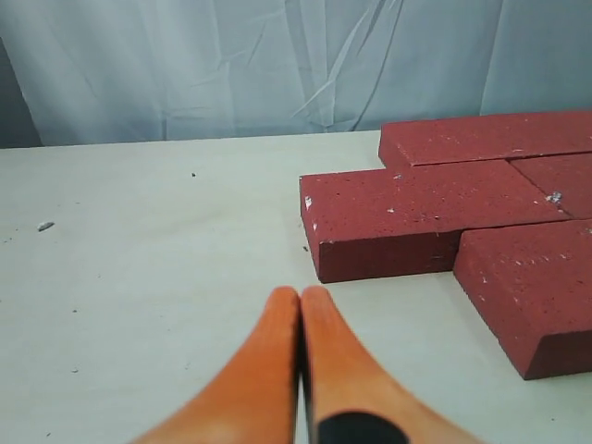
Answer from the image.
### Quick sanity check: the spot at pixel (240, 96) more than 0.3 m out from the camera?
yep

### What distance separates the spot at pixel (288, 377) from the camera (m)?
0.077 m

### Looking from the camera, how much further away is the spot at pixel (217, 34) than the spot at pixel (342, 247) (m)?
0.246 m

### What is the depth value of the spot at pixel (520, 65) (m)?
0.722 m

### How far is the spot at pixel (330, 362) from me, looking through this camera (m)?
0.080 m

